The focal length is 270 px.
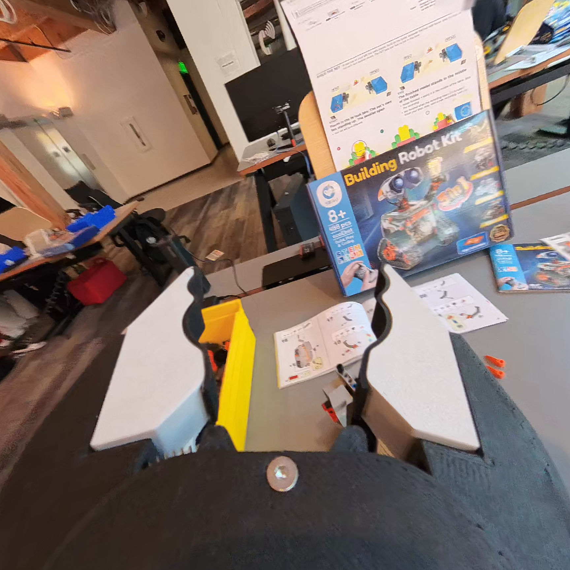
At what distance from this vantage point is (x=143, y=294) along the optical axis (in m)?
2.590

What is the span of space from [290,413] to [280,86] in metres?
1.697

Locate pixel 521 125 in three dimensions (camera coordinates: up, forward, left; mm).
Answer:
(1419, 2353, -2113)

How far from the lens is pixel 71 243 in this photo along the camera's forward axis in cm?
179.5

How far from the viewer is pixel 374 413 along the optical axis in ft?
0.224

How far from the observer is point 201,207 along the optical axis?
4.299m

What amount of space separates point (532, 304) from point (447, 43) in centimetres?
46.2

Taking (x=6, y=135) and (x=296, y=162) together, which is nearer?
(x=296, y=162)

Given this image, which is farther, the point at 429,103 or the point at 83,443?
the point at 429,103

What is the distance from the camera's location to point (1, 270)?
208.5 cm

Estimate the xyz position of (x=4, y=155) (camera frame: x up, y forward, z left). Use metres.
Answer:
(1.208, 2.578, 2.630)

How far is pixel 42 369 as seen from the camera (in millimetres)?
2178

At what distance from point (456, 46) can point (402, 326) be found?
2.049 feet

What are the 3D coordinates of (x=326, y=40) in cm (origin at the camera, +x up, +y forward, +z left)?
(43.6, 48.1, -7.4)

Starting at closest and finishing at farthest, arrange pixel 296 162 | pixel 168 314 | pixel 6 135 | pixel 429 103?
pixel 168 314 < pixel 429 103 < pixel 296 162 < pixel 6 135

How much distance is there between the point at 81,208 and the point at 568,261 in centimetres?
313.6

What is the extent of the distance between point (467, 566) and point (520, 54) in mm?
2364

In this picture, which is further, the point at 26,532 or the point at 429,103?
the point at 429,103

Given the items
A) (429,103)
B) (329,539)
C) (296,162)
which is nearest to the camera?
(329,539)

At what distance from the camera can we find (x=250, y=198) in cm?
369.0

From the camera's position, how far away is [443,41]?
46.2cm

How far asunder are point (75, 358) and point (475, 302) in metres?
2.641

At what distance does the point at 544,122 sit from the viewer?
2.213 meters
